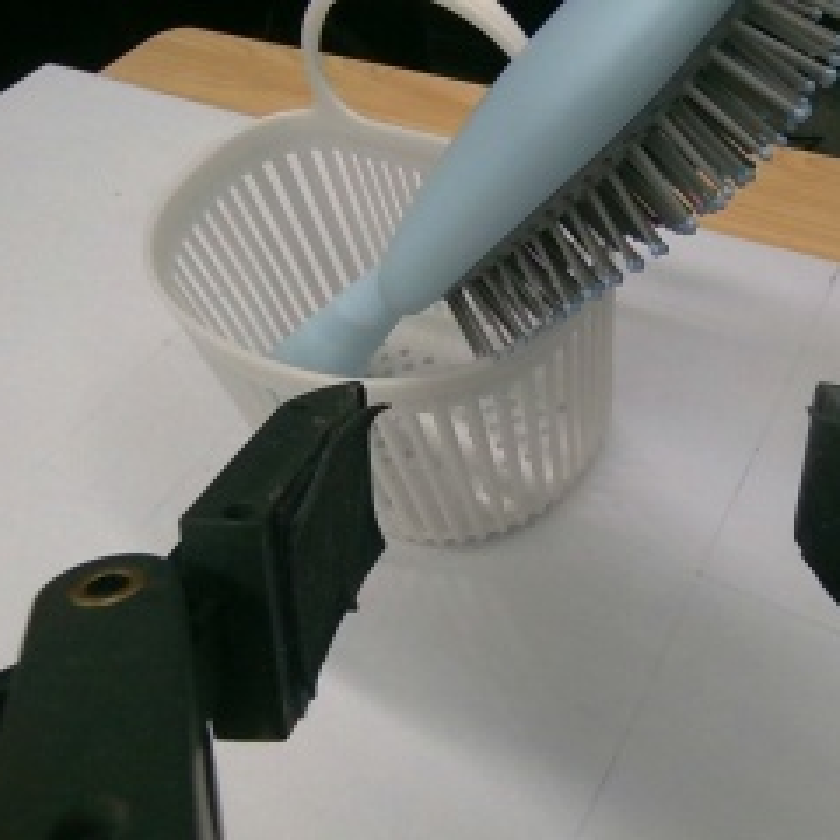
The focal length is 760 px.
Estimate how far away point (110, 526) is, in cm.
27.1
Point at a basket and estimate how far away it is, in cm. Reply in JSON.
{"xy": [278, 218], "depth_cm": 26.4}
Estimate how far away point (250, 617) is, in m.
0.072
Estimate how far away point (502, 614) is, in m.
0.235
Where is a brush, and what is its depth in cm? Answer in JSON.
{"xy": [656, 92], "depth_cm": 11.4}
